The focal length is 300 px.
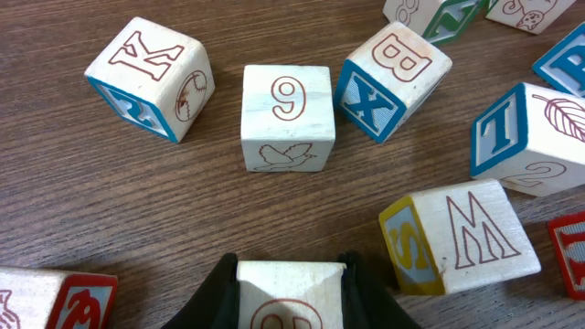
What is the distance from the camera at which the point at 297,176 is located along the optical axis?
12.0 centimetres

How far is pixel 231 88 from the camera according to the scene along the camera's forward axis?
135mm

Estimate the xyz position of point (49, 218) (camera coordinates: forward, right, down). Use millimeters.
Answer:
(108, -89, 20)

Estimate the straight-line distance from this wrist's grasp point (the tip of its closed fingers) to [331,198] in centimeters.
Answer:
3.4

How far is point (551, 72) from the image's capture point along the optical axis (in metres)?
0.14

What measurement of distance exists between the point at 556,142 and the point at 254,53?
12.5 centimetres

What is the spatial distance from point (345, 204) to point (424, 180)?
3.6 centimetres

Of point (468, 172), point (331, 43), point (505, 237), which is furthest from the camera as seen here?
point (331, 43)

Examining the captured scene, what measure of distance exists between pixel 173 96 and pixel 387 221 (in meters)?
0.09

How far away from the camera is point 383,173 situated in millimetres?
123

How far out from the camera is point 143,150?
0.396 ft

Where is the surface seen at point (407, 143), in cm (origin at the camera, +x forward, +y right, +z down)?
(13.0, 5.0, -0.9)

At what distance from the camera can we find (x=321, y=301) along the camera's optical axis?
0.08 meters

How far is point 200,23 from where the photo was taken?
14.9 centimetres

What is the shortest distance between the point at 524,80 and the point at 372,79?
99mm

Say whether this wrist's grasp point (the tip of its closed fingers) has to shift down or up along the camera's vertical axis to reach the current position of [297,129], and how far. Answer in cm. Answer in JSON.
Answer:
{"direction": "up", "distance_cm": 4.5}

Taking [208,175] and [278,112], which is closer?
[278,112]

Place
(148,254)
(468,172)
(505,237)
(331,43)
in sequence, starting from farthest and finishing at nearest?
(331,43), (468,172), (148,254), (505,237)

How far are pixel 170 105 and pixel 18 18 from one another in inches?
4.38

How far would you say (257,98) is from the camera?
0.10m

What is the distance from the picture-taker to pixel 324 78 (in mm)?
103

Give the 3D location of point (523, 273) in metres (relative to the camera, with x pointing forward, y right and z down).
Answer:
(0.081, 0.064, 0.030)

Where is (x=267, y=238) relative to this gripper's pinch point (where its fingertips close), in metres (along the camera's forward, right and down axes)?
(0.015, -0.009, -0.006)

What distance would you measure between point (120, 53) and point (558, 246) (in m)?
0.18

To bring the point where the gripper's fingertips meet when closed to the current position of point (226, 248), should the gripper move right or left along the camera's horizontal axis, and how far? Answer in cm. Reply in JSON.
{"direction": "left", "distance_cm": 2.3}

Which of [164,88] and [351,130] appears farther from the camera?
[351,130]
